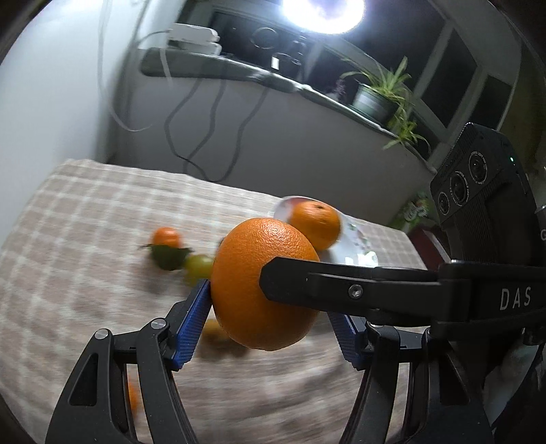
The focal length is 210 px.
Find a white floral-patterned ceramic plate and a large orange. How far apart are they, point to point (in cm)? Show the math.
White floral-patterned ceramic plate: at (351, 248), depth ≈ 32.5 cm
Large orange: at (319, 222), depth ≈ 26.4 cm
Gap in the image plane ≈ 8.1 cm
Depth gap = 32.5 − 26.4 = 6.1 cm
Straight-line distance = √(gap in the image plane² + depth gap²) = √(8.1² + 6.1²) = 10.1 cm
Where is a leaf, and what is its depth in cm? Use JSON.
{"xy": [167, 258], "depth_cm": 18.9}
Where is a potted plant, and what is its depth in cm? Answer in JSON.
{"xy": [378, 100], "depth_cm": 56.1}
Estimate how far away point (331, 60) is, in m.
0.979
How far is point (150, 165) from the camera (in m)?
0.546
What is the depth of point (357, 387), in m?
0.170
